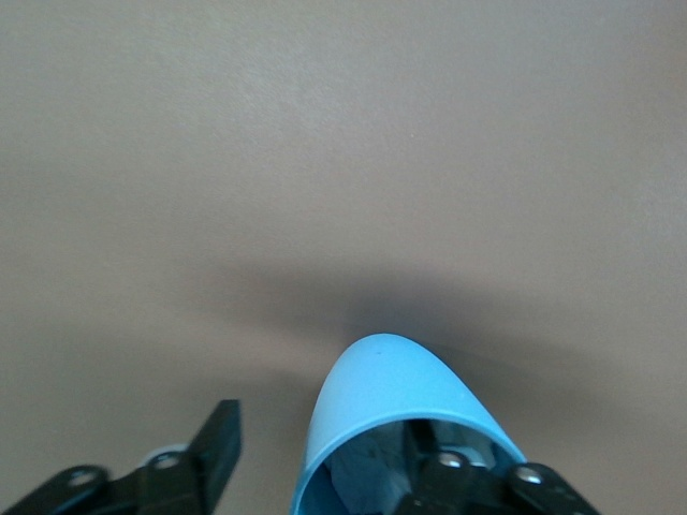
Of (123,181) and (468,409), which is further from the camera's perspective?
(123,181)

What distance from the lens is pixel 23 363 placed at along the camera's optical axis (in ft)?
0.74

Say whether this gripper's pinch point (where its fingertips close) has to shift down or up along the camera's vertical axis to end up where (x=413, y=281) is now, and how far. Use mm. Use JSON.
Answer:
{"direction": "up", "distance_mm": 52}

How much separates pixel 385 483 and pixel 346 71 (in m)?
0.19

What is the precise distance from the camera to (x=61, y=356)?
0.22 metres

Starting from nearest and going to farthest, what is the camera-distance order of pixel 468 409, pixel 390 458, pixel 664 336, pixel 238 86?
pixel 468 409
pixel 390 458
pixel 238 86
pixel 664 336

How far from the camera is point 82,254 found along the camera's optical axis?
0.21 meters

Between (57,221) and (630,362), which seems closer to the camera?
(57,221)

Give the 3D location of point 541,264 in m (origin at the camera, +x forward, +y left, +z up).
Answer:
(0.221, -0.104, -0.001)

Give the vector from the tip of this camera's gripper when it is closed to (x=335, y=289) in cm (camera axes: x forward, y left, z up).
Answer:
(5.7, -0.4, 4.8)

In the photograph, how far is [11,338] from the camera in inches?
8.74

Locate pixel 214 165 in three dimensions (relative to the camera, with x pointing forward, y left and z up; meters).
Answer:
(0.208, 0.067, 0.048)

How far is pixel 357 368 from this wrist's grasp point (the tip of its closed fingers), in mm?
28

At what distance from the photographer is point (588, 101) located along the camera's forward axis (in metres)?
0.21

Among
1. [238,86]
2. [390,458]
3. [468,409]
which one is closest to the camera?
[468,409]

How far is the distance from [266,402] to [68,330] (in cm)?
11.4

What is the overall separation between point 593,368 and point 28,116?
0.32 meters

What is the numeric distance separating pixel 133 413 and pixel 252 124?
0.562ft

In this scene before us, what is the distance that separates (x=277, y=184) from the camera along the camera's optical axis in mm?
211

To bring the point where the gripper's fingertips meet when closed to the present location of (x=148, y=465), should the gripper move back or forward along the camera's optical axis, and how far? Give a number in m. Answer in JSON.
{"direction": "back", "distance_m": 0.052}

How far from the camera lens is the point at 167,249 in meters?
0.21

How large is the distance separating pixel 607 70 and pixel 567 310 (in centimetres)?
12.4

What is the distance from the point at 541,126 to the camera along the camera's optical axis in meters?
0.21

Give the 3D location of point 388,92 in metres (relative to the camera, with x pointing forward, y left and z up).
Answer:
(0.204, -0.020, 0.083)

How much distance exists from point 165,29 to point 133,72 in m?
0.03

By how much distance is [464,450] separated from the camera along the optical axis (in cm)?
14.6

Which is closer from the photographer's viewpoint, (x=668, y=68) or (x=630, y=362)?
(x=668, y=68)
